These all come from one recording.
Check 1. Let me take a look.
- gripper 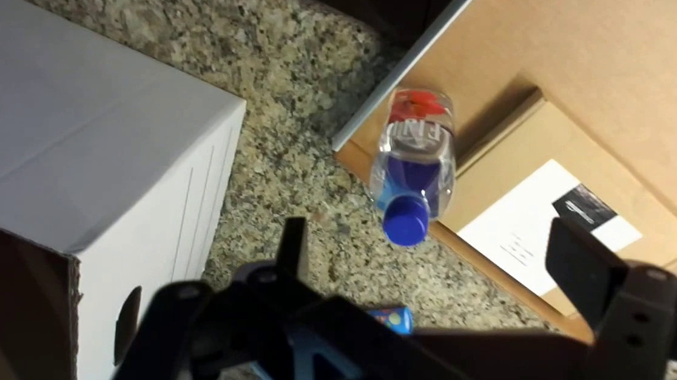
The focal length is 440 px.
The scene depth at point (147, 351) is 0.09 metres.
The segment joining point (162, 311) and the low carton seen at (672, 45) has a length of 0.43 metres.
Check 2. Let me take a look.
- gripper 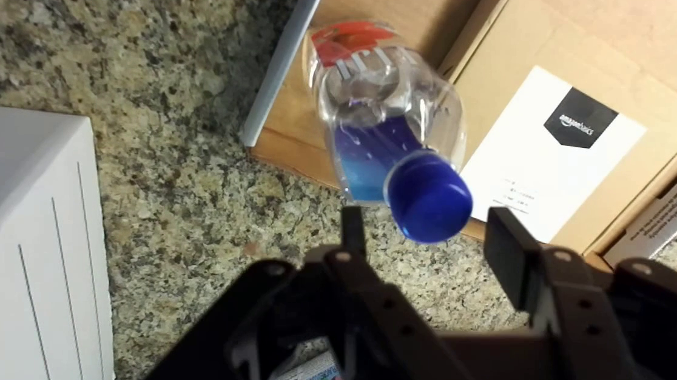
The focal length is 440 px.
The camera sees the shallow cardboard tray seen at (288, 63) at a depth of 0.27 metres.
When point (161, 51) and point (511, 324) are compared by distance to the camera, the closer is point (161, 51).
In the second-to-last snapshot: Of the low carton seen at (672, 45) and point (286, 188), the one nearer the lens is the low carton seen at (672, 45).
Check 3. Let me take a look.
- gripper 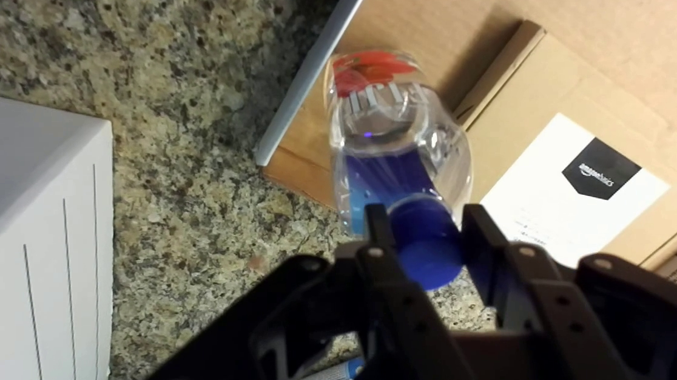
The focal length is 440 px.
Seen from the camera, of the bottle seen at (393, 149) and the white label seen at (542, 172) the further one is the white label.
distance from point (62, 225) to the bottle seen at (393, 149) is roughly 0.20 metres
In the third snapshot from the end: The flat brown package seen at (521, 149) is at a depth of 0.40 metres.
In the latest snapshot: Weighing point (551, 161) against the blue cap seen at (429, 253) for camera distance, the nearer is the blue cap seen at (429, 253).
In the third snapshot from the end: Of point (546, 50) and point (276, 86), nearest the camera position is point (546, 50).
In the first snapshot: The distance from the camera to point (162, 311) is 0.10 metres.
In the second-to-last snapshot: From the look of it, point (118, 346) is 0.43 metres from the camera.
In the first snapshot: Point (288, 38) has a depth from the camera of 0.43 metres.
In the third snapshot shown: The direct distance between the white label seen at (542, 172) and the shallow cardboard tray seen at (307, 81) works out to 0.18 metres.
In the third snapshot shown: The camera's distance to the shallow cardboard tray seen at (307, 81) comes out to 0.27 metres.
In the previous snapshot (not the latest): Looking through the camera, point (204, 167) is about 0.34 metres away.
